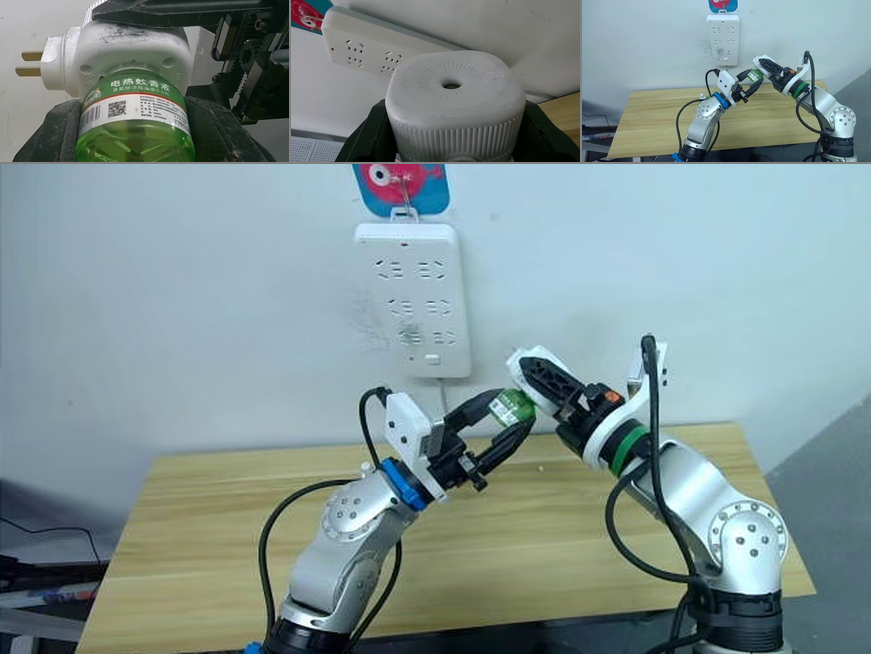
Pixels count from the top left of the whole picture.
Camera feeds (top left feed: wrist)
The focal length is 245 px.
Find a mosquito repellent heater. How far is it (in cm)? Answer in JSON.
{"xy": [128, 54], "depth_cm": 9.1}
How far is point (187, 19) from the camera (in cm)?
9.7
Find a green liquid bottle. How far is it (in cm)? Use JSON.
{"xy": [135, 139], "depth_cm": 7.5}
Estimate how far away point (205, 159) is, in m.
0.07
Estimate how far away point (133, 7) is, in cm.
9.8
